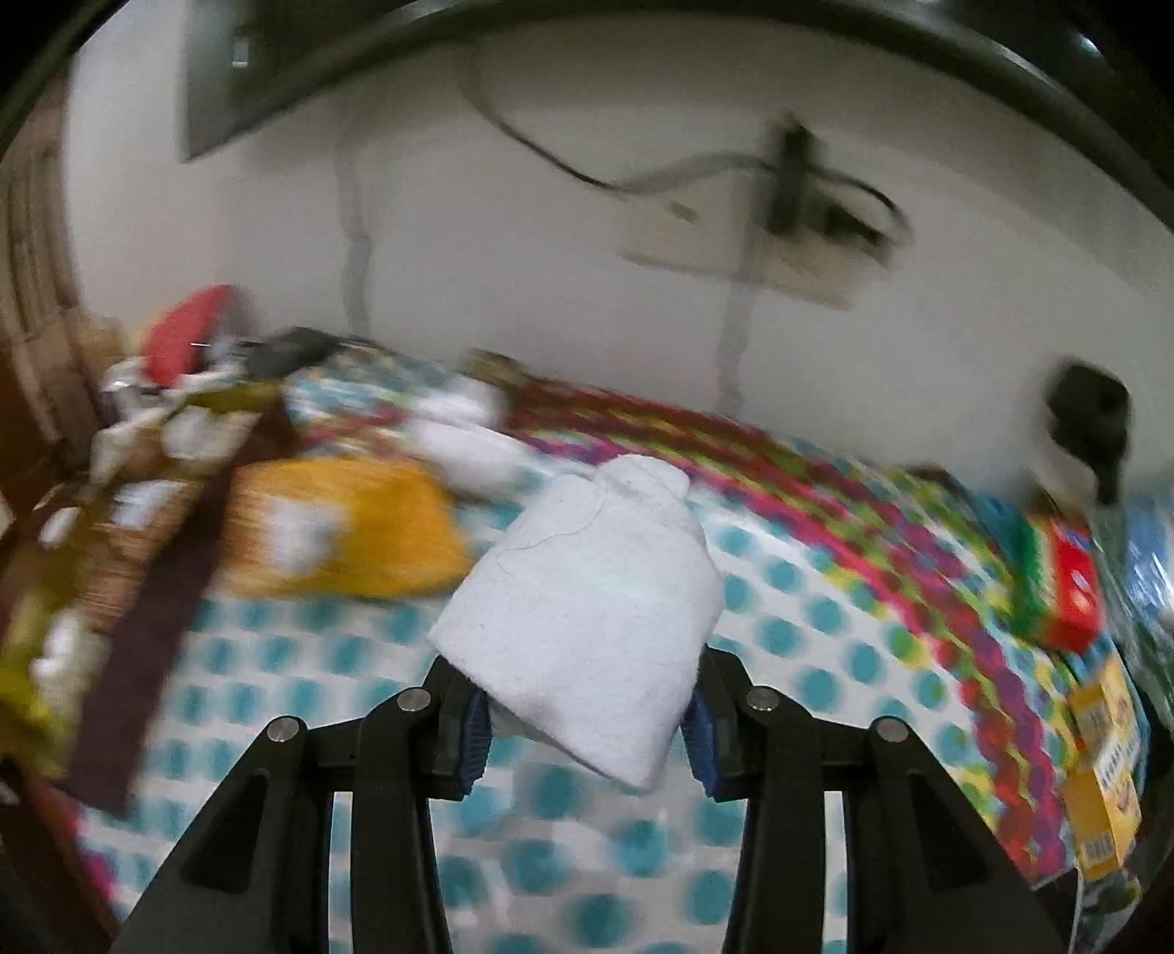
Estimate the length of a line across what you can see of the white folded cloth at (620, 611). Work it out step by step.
Actual span ≈ 5.3 cm
Opposite edges: (499, 538), (699, 659)
Apparent span = √((699 - 499)² + (659 - 538)²) = 234 px
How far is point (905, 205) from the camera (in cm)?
19.5
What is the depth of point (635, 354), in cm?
35.5
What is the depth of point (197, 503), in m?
0.198
